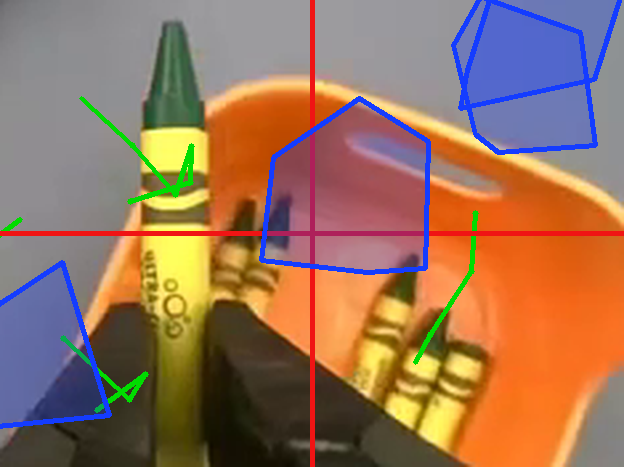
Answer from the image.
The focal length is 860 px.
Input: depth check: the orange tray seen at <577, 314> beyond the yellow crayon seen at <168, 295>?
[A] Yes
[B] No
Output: A
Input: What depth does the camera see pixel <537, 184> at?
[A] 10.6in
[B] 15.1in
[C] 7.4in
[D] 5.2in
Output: C
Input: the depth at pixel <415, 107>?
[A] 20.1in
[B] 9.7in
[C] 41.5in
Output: B
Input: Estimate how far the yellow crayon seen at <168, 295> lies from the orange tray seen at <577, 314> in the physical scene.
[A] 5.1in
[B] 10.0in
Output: A
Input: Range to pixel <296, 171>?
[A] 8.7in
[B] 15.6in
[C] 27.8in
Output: A
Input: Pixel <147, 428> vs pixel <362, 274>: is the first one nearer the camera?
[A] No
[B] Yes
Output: B
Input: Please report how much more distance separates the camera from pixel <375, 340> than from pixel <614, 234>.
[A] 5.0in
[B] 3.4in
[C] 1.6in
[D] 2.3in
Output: C
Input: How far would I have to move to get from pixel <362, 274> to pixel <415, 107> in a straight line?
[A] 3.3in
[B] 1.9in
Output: B
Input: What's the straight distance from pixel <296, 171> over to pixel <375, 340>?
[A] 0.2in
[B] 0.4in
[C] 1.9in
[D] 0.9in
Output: C
